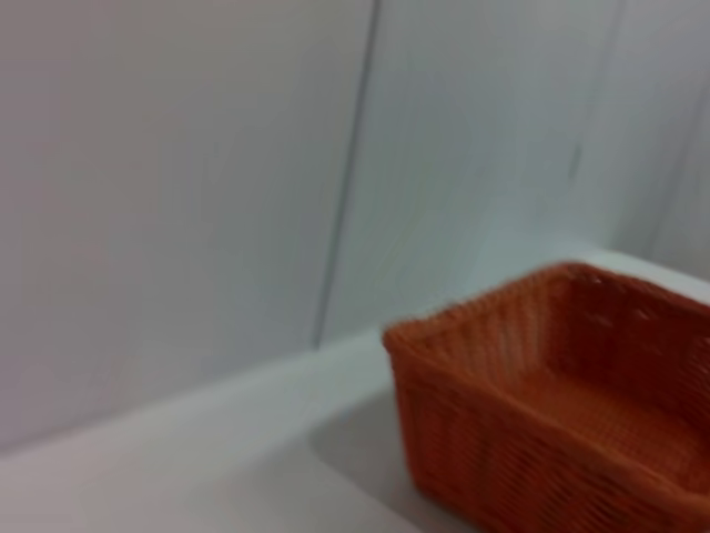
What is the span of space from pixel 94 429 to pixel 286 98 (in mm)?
226

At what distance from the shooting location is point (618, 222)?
0.89 m

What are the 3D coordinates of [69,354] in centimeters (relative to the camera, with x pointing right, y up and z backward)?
(-15.1, -4.6, -37.0)

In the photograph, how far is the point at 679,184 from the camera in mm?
998

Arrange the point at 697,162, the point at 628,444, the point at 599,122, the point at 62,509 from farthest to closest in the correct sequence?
1. the point at 697,162
2. the point at 599,122
3. the point at 628,444
4. the point at 62,509

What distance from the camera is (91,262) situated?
1.172 ft

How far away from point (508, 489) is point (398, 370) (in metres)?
0.08

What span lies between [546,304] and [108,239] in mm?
323

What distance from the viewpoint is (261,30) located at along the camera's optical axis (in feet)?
1.24

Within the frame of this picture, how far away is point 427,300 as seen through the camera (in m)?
0.62

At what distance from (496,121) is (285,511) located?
1.234 ft

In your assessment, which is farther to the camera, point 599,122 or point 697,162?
point 697,162

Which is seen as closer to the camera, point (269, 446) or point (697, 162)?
point (269, 446)

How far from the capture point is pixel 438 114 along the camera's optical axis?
52.5 centimetres

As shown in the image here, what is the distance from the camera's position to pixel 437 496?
1.241ft

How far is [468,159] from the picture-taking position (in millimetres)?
577

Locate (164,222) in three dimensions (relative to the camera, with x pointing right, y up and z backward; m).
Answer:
(-0.103, 0.026, -0.381)
